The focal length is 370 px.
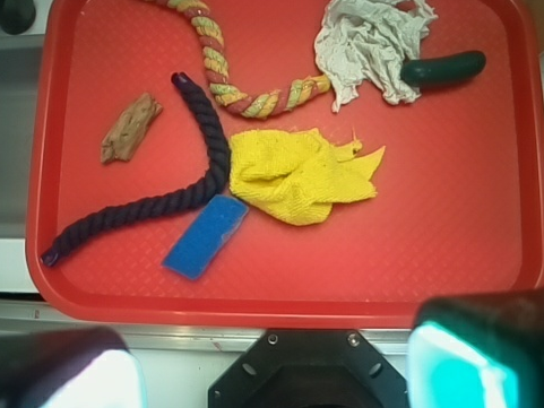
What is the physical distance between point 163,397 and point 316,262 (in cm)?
16.4

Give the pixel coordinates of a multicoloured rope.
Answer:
[212, 51]

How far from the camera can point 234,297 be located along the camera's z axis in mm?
292

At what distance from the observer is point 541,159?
295 mm

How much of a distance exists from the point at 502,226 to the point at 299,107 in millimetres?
196

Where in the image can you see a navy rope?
(163, 206)

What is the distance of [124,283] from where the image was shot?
294 mm

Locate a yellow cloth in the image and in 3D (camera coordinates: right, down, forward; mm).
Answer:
(296, 175), at (19, -22, 290)

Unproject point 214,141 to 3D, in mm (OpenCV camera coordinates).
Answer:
(-45, -49, 297)

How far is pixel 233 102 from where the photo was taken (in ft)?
0.991

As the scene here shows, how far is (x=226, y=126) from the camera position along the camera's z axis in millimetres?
310

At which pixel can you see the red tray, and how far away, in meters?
(454, 239), 0.298 meters

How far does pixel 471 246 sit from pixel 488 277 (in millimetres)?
28

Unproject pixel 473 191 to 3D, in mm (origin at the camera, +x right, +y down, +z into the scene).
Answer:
(168, -11, 305)

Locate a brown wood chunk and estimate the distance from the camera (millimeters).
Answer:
[130,128], 300 millimeters

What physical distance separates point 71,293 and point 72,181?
0.091 metres

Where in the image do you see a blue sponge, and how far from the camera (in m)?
(207, 236), 0.287 m

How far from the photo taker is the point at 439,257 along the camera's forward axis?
0.296m

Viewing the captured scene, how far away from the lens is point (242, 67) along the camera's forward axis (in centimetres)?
31.6

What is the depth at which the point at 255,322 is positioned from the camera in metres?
0.276
